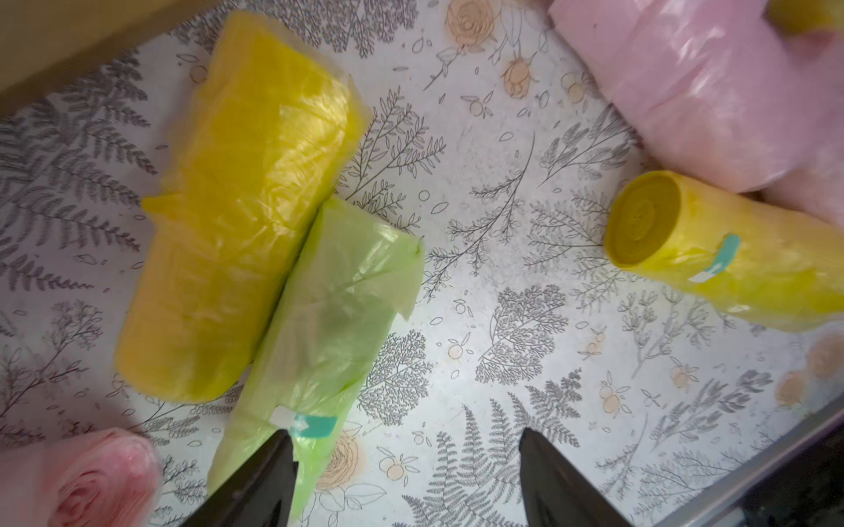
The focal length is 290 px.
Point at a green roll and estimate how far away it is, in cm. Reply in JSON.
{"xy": [337, 320], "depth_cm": 12.7}
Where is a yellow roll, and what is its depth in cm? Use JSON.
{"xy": [247, 220], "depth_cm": 11.7}
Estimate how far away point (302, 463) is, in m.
0.13
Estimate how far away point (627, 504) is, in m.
0.22
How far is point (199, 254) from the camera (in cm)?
11.3
